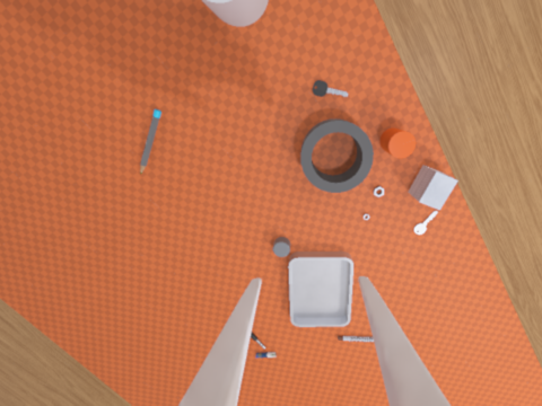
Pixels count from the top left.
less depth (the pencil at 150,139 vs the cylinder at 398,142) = cylinder
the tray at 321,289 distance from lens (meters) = 0.534
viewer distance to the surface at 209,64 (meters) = 0.421
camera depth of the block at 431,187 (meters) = 0.392
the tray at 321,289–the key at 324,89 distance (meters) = 0.366
